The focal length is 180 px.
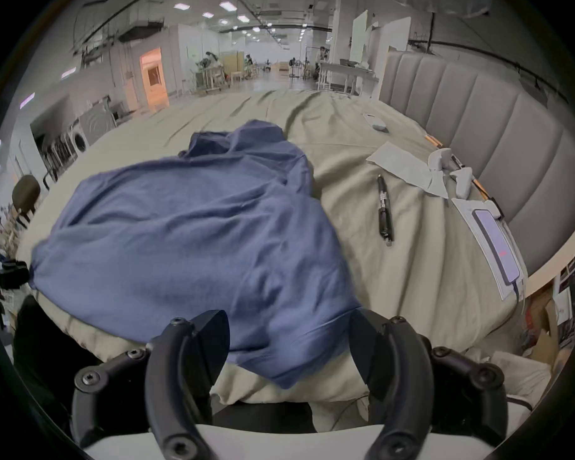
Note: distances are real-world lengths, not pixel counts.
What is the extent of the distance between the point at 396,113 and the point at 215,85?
217.17 inches

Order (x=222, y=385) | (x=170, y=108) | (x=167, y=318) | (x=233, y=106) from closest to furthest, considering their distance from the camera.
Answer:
(x=222, y=385) → (x=167, y=318) → (x=233, y=106) → (x=170, y=108)

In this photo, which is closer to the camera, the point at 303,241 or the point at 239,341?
the point at 239,341

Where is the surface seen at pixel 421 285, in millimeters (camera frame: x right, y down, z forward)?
(143, 58, 149)

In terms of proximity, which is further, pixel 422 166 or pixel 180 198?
pixel 422 166

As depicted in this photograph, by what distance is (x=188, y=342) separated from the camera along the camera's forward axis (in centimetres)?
7.2

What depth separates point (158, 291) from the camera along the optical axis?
14.9cm

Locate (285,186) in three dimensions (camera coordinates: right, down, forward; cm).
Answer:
(-0.3, -5.6, 22.3)

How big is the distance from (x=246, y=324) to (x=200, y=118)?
1.942ft

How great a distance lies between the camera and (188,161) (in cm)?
26.1

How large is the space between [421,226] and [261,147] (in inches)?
11.00

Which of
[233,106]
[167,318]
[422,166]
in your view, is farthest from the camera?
[233,106]

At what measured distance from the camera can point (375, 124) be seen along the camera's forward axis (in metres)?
0.406

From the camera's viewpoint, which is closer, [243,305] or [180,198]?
[243,305]

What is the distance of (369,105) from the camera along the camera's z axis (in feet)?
2.069

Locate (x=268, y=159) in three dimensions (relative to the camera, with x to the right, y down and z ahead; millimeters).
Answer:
(-29, -108, 261)

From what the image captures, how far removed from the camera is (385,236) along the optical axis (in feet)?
0.612

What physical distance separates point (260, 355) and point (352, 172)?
0.877 ft

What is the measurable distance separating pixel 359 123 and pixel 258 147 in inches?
13.34

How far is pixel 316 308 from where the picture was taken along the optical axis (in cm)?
11.9

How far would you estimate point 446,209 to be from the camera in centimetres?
22.3

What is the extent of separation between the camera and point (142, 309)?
0.136 m

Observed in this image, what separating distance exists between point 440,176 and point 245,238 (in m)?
0.391
